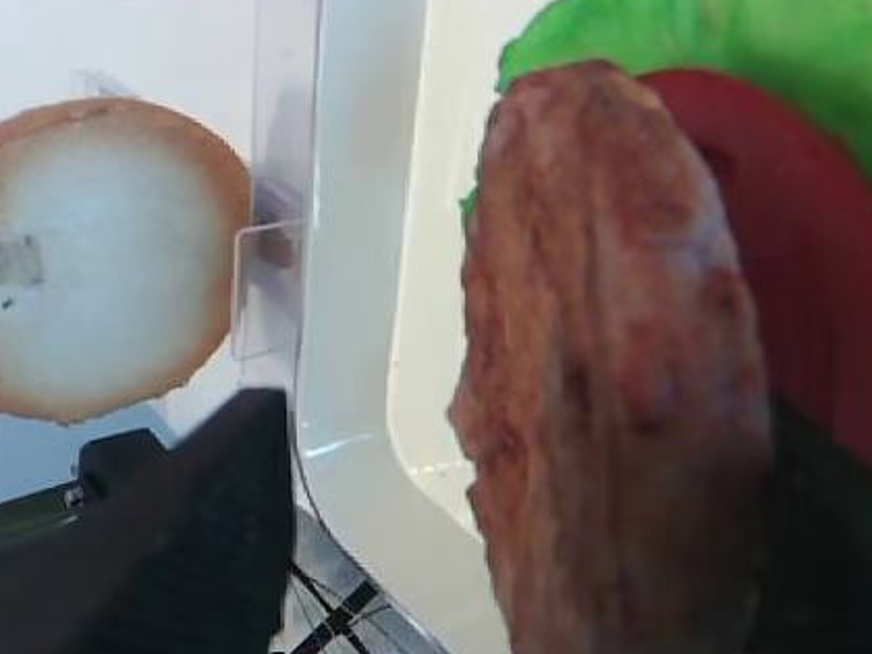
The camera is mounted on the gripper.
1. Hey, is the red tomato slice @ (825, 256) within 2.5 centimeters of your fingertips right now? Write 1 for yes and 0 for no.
0
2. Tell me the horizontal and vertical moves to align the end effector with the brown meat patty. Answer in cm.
1.1 centimeters right and 1.3 centimeters up should do it.
